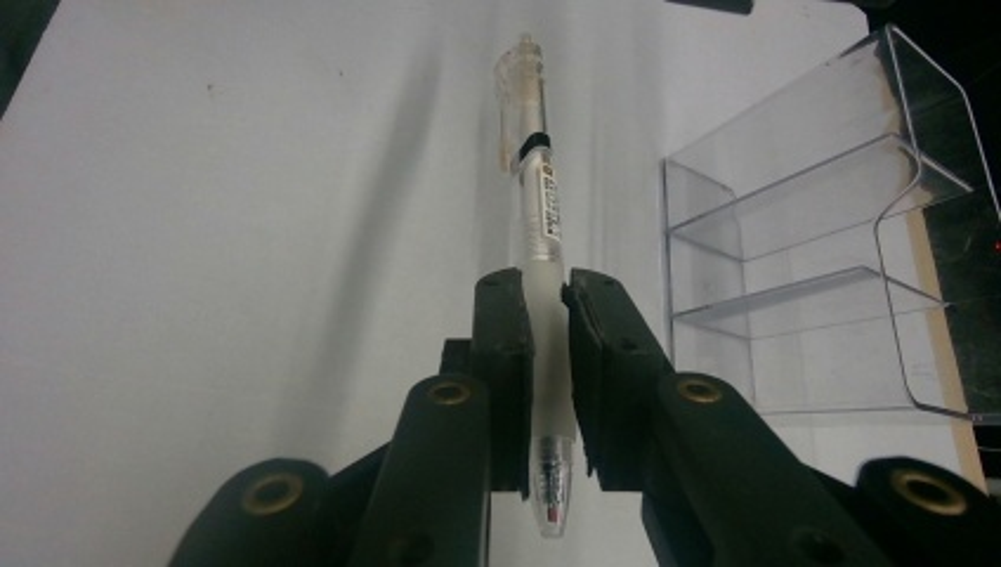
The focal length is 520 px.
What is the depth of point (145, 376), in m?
0.127
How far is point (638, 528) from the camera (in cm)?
18.9
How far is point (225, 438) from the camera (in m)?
0.132
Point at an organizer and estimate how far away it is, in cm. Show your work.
Location: (832, 218)
Opposite edges: (832, 60), (832, 409)
Span in pixels = 409 − 60 = 349 px
Real span ≈ 12.1 cm
Distance = focal length × real span ÷ span in pixels = 520 × 12.1 ÷ 349 = 18.0 cm
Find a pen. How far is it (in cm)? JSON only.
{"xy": [527, 152], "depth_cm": 11.6}
